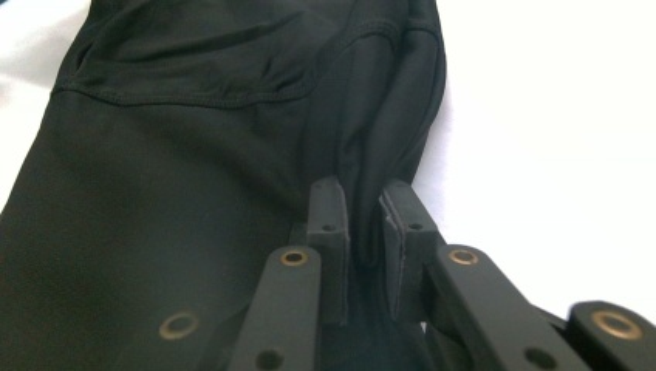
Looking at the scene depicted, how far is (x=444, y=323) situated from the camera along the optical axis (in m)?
0.06

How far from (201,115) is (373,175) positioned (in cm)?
10.2

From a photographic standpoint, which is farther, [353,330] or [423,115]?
[423,115]

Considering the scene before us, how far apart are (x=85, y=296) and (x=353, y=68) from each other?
0.14 metres

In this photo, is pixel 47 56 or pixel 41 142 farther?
pixel 47 56

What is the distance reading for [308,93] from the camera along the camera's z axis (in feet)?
0.52

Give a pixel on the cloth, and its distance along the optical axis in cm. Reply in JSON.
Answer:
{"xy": [192, 155], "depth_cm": 15.9}

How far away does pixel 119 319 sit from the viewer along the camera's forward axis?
4.99 inches

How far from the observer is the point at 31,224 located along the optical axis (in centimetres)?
15.7

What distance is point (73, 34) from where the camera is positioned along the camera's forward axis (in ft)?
0.79

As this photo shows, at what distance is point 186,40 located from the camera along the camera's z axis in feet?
0.62

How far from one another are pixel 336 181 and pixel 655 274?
12.0 cm

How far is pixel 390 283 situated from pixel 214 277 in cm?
7.7

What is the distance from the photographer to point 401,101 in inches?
4.72

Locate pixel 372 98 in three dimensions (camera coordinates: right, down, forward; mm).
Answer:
(16, -31, 121)

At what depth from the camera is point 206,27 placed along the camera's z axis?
192mm

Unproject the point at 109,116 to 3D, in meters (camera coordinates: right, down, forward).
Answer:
(-0.115, -0.036, 0.175)

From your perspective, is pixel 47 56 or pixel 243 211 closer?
pixel 243 211
